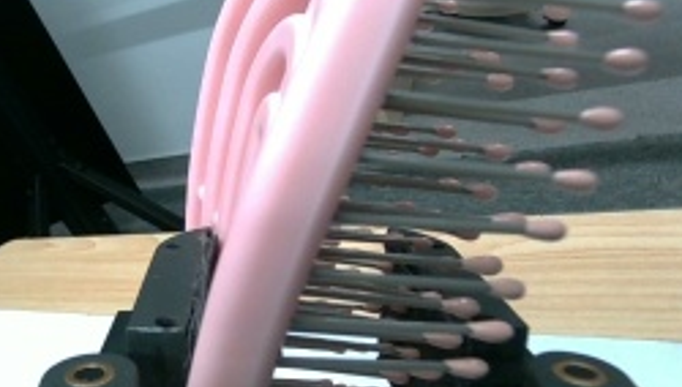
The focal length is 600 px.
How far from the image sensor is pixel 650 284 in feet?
0.960

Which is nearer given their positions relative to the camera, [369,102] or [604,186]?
[369,102]

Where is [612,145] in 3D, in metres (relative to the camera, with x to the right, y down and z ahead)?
(0.541, -0.093, 1.308)

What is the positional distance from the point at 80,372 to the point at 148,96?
156.8 centimetres

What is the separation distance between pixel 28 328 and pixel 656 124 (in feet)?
4.230

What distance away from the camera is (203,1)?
4.365 ft

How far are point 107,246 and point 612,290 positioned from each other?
0.348 metres

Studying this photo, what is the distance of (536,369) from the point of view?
0.076 metres

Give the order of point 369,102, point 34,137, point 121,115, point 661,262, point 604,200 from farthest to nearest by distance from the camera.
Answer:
point 121,115
point 34,137
point 604,200
point 661,262
point 369,102

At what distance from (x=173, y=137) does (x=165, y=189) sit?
166mm

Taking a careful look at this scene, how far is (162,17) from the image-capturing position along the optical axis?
1.378 metres

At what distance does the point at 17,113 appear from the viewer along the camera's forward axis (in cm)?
127.2

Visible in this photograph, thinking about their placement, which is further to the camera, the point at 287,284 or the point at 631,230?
the point at 631,230

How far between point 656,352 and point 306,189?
9.05 inches

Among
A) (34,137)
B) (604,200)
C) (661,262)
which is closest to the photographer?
(661,262)

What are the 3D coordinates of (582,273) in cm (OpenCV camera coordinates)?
(11.6, 4.0, 30.7)

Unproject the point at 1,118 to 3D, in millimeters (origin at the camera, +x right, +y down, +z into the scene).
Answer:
(-773, -175, 1268)

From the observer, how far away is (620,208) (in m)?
1.176

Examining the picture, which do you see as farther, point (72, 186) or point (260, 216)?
point (72, 186)

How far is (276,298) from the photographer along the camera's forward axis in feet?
0.197

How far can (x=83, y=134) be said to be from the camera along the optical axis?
4.554 feet

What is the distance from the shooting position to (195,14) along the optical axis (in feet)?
4.451

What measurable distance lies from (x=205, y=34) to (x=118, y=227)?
1.860 feet
